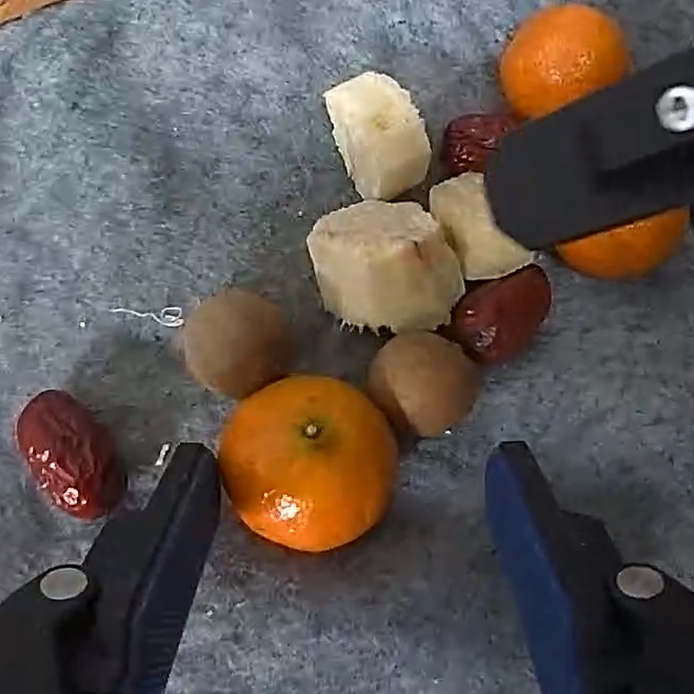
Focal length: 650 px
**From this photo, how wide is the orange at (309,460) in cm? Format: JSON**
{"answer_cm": 3.2}

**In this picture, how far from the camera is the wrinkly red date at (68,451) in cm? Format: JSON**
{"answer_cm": 11.6}

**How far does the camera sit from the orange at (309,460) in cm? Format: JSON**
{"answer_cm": 11.0}

